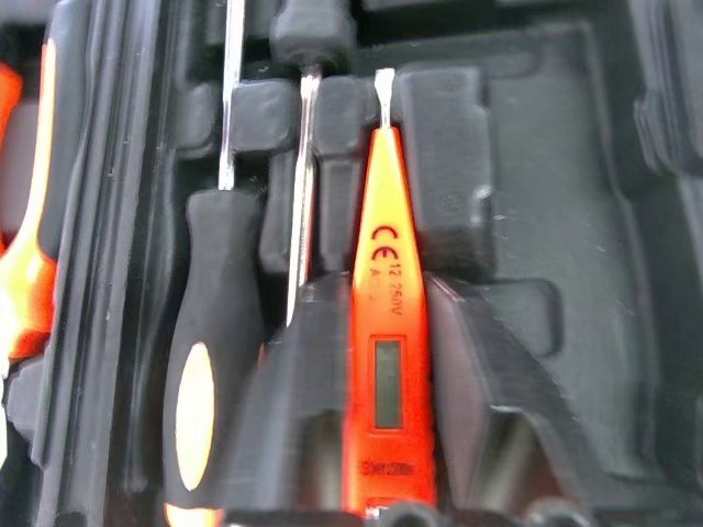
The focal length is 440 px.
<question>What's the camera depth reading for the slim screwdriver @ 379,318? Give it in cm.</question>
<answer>9.1</answer>
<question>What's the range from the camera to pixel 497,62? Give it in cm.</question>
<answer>11.9</answer>
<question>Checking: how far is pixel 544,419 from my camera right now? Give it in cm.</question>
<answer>5.9</answer>
